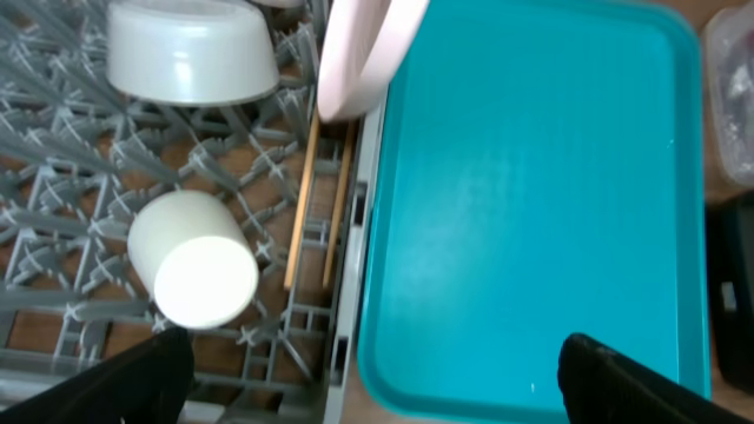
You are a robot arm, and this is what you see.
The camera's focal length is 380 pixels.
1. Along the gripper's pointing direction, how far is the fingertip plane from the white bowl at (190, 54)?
Approx. 18.0 centimetres.
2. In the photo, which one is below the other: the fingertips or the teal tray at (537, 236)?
In the photo, the fingertips are below the teal tray at (537, 236).
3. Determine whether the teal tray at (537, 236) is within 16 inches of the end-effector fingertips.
yes
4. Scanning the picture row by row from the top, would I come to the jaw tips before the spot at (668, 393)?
Yes.
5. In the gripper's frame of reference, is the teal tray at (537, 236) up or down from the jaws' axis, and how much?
The gripper should go 10.0 centimetres down.
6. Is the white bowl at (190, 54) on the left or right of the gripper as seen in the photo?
Left, that's it.
